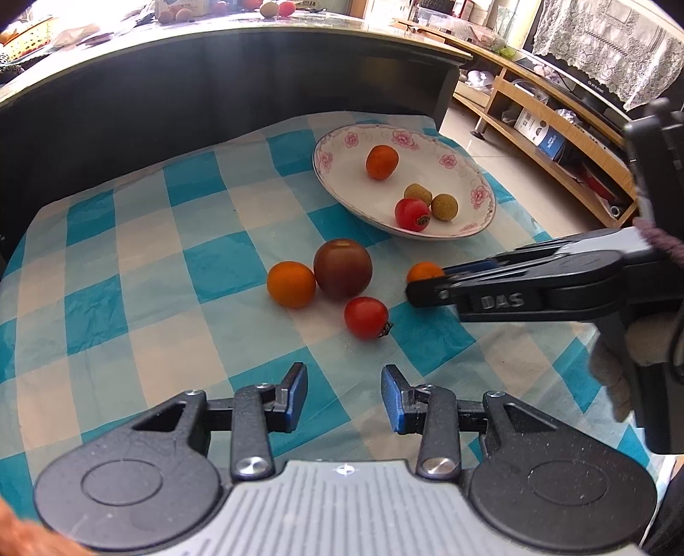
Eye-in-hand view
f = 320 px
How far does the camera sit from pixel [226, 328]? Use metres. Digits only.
0.202
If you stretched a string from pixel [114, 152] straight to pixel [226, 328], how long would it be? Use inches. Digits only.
8.7
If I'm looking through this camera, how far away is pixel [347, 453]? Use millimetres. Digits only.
171
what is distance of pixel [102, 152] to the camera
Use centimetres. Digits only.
22.0
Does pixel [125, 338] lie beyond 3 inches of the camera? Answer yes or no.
Yes
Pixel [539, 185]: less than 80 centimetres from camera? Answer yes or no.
No
